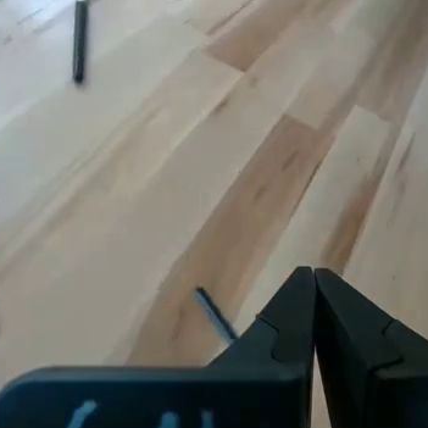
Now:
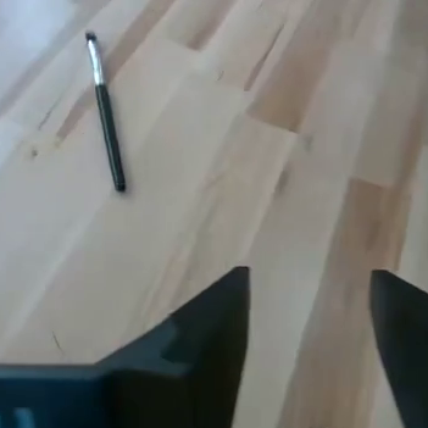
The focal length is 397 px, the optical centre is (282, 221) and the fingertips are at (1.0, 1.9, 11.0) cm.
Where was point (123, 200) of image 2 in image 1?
[77, 89]
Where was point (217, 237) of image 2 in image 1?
[152, 132]
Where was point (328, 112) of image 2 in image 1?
[277, 64]
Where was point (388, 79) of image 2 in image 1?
[336, 52]
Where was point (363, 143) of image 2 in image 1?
[302, 92]
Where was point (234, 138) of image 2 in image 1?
[186, 66]
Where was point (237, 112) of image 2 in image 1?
[194, 48]
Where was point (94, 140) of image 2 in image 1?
[64, 42]
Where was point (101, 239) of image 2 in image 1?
[49, 112]
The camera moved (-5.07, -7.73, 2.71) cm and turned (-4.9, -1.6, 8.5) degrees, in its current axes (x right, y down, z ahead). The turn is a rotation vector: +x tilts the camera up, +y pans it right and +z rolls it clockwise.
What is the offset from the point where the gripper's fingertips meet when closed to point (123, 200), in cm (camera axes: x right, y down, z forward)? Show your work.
Same point in image 1: (77, 89)
Lens distortion: small
Without the rotation = (77, 89) rotated by (4.9, 1.6, -8.5) degrees = (65, 84)
Parallax in y = 84 − 200 = -116 px
Pixels from centre = 84 − 221 = -137 px
Depth = (focal length × move down − pixels from centre × move ahead) ÷ parallax = (397 × (-7.73) − (-137) × 2.71) ÷ (-116) = (-3068.81 − (-371.27)) ÷ (-116) = -2697.54 ÷ (-116) = 23.3 cm
Right of the camera = (x − centre x) × depth ÷ focal length = (123 − 282) × 23.3 ÷ 397 = -9.3 cm
Down from the camera = (y − centre y) × depth ÷ focal length = (200 − 221) × 23.3 ÷ 397 = -1.2 cm
From the fingertips = (right, down, depth) − fingertips = (-9.3, -1.2, 23.3) − (1.0, 1.9, 11.0) = (-10.3, -3.1, 12.3) cm
Is that point where the fingertips would close? no
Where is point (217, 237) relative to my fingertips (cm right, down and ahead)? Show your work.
Same point in image 1: (152, 132)
Lens distortion: small
Without the rotation = (152, 132) rotated by (4.9, 1.6, -8.5) degrees = (147, 117)
Parallax in y = 117 − 237 = -120 px
Pixels from centre = 117 − 221 = -104 px
Depth = (focal length × move down − pixels from centre × move ahead) ÷ parallax = (397 × (-7.73) − (-104) × 2.71) ÷ (-120) = (-3068.81 − (-281.84)) ÷ (-120) = -2786.97 ÷ (-120) = 23.2 cm
Right of the camera = (x − centre x) × depth ÷ focal length = (217 − 282) × 23.2 ÷ 397 = -3.8 cm
Down from the camera = (y − centre y) × depth ÷ focal length = (237 − 221) × 23.2 ÷ 397 = 0.9 cm
From the fingertips = (right, down, depth) − fingertips = (-3.8, 0.9, 23.2) − (1.0, 1.9, 11.0) = (-4.8, -1.0, 12.2) cm
Is that point where the fingertips would close? no
